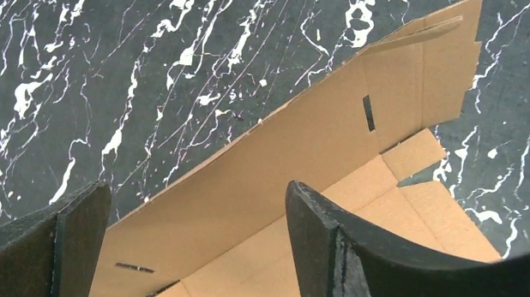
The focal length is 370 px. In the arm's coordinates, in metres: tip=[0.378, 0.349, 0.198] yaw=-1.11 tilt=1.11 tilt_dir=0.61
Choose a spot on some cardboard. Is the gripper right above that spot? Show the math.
Cardboard: pixel (346, 139)
Where the gripper would land: (253, 206)
Offset right in the image: about 0.068 m
Offset up in the image: about 0.044 m
Image right, in the arm's axes = (cos(yaw), sin(yaw)) = (cos(-1.11), sin(-1.11)) = (0.445, -0.896)
Image up, in the arm's axes = (-sin(yaw), cos(yaw)) = (0.896, 0.445)
Move = offset right * image right + offset up * image up = 0.068 * (0.445, -0.896) + 0.044 * (0.896, 0.445) = (0.070, -0.041) m
Target = tip + move = (0.378, 0.349) + (0.070, -0.041) = (0.448, 0.308) m
Length of the move = sqrt(0.070^2 + (-0.041)^2) = 0.081 m
Lined up (within 0.02 m)? 0.081 >= 0.02, so no
